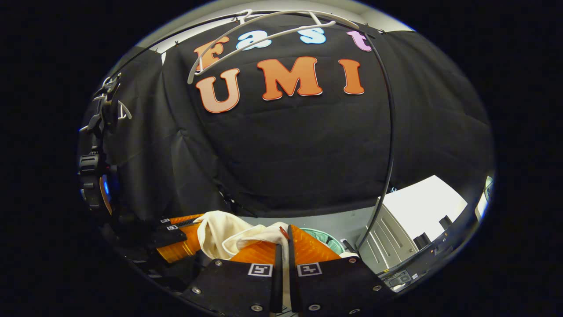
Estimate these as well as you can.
Input: I want to know how far the curved black rail @ (392, 133) is from the spot at pixel (253, 125).
Output: ~74.6 cm
Input: Estimate the camera's range to the curved black rail @ (392, 133).
Output: ~37.9 cm
Input: Camera-to-spot at pixel (212, 95) range?
Output: ~73.2 cm
Input: Guess how far the spot at pixel (381, 89) is from the lens.
Output: ~71.8 cm
Input: What's the range from the camera to the spot at pixel (353, 152)?
Output: ~91.5 cm
Input: camera to the spot at pixel (311, 219) distance pls
Output: ~113.7 cm
Input: Which is farther out, the spot at pixel (236, 123) or the spot at pixel (383, 230)?
Output: the spot at pixel (236, 123)
Input: How distant is the spot at pixel (212, 95) from the spot at pixel (381, 89)?
Output: ~119.9 cm
